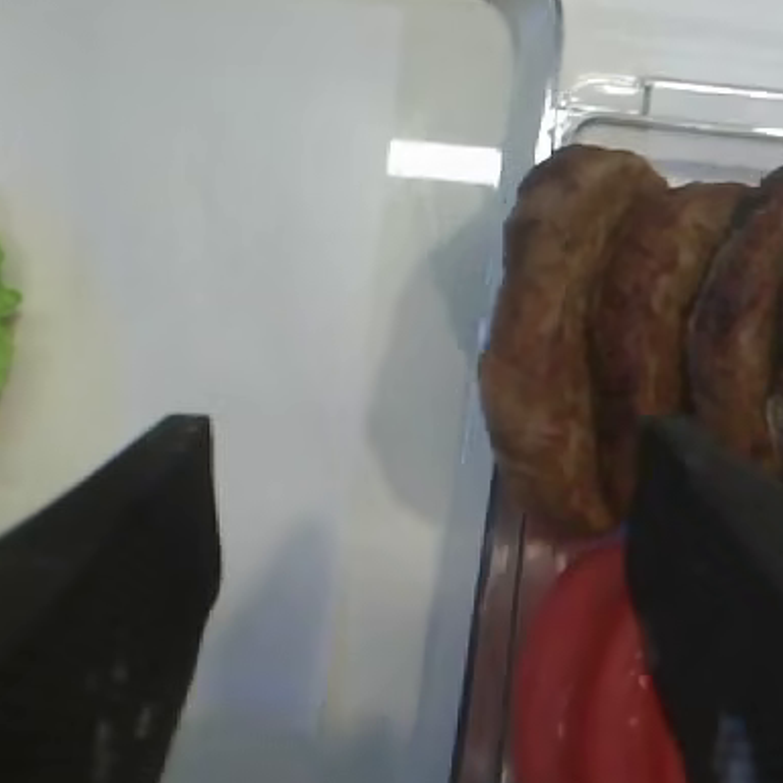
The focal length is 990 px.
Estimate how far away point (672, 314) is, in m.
0.214
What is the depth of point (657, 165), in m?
0.277
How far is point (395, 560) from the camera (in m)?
0.266
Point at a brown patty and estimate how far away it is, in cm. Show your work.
Position in the image: (672, 230)
Opposite edges: (602, 482), (688, 185)
Span in the image = √((688 − 602)² + (482 − 185)²) = 309 px
Real span ≈ 7.0 cm
Distance = focal length × real span / span in the image = 990 × 7.0 / 309 = 22.4 cm
